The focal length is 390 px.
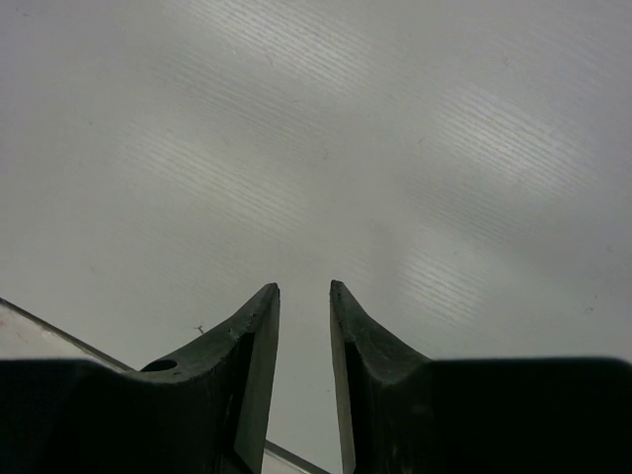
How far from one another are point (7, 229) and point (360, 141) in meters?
0.31

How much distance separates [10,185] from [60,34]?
13.0cm

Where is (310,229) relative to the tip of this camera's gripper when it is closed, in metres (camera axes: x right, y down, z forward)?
(0.000, -0.027, 0.131)

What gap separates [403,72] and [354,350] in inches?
8.13

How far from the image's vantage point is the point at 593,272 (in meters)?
0.26

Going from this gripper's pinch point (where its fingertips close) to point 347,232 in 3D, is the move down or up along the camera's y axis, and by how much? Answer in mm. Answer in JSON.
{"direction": "up", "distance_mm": 24}

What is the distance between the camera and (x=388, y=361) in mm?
77

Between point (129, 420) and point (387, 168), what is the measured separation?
23.7 centimetres

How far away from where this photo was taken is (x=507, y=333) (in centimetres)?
27.8

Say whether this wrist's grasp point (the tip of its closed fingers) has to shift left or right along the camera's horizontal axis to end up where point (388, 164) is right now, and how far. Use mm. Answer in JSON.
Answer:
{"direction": "right", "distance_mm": 52}

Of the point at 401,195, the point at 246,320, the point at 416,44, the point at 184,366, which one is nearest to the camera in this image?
the point at 184,366

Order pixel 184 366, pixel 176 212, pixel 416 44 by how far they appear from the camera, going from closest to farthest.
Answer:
pixel 184 366 → pixel 416 44 → pixel 176 212

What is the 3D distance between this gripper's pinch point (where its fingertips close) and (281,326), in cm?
16.8

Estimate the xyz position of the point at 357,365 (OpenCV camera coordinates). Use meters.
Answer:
(0.008, 0.024, 0.076)

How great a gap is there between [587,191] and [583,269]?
0.05 meters

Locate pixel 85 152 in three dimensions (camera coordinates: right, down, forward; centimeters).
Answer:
(-17.7, -6.6, 29.5)

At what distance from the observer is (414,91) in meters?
0.24

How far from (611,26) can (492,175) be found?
0.326 feet

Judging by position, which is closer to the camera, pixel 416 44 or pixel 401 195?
pixel 416 44

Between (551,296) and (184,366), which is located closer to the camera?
(184,366)

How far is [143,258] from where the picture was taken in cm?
31.2

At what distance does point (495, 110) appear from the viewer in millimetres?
238

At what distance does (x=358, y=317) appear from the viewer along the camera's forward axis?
0.11m

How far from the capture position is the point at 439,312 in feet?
0.93

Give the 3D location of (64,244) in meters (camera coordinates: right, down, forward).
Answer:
(-0.211, 0.004, 0.322)

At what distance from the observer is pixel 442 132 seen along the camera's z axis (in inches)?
9.72

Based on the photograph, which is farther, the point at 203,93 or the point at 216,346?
the point at 203,93
